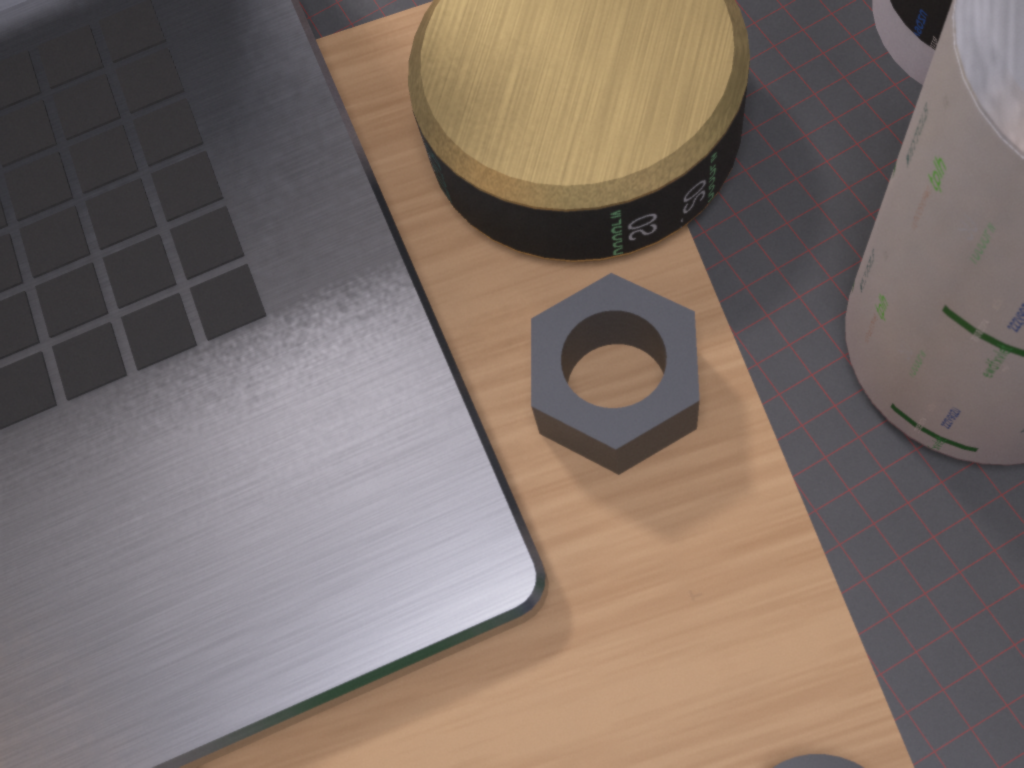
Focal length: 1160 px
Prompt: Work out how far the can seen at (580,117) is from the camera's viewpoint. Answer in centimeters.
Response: 27.7

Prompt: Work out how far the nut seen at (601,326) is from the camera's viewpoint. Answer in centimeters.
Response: 28.1

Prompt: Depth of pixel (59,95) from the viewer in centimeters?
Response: 32.6

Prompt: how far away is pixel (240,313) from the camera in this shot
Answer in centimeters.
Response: 29.4

